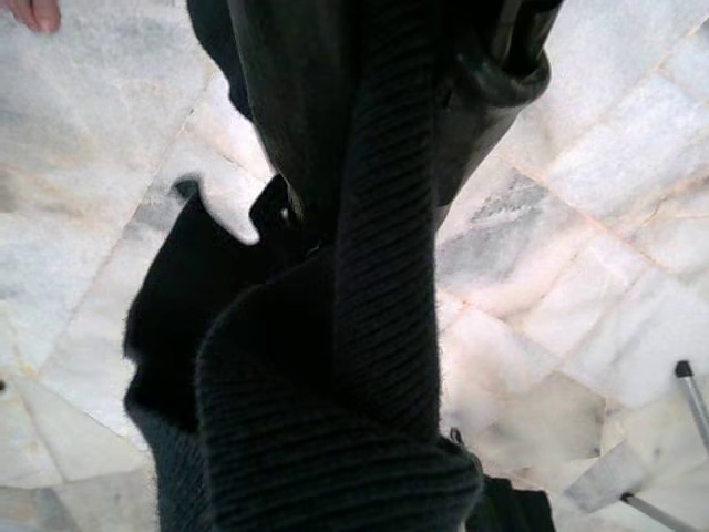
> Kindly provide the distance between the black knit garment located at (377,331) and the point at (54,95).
29.7 in
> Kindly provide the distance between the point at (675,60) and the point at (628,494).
41.6 in
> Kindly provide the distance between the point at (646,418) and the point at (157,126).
46.1 in
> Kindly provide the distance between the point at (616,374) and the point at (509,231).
17.6 in
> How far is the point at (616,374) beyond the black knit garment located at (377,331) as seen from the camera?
34.7 in
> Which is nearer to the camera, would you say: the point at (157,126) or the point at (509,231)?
The point at (157,126)
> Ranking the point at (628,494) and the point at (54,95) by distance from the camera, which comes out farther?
The point at (628,494)
